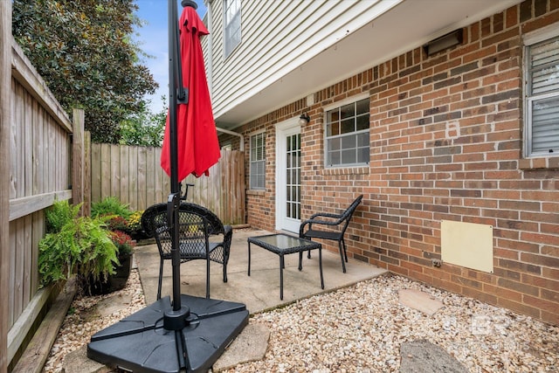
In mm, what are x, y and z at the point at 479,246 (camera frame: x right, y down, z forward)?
(1798, 543, 2463)

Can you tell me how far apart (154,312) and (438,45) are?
11.3ft

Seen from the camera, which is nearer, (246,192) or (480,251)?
(480,251)

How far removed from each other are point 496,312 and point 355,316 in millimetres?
1184

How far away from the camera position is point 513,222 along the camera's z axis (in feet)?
7.38

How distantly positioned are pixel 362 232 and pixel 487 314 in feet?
4.99

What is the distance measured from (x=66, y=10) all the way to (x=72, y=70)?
1.25 m

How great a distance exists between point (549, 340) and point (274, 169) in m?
4.39

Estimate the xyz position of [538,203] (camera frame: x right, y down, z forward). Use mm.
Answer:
(1998, 128, 2109)

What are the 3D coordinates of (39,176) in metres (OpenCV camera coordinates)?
(-1.83, -0.07, 2.08)

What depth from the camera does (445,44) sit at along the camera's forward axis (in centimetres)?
263

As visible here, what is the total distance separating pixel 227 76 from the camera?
226 inches

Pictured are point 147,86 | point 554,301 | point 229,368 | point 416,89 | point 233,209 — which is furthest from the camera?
point 147,86

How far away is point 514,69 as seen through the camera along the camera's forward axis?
7.28 ft

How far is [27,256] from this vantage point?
1.81m

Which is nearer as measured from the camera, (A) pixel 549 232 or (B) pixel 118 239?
(A) pixel 549 232

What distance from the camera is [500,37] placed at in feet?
7.54

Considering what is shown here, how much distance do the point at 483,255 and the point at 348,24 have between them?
8.28ft

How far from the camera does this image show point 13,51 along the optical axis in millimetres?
1438

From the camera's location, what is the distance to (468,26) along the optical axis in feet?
8.20

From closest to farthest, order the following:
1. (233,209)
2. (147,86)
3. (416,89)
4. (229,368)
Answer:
(229,368) → (416,89) → (233,209) → (147,86)

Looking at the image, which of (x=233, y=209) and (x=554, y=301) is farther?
(x=233, y=209)

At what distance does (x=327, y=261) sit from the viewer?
141 inches
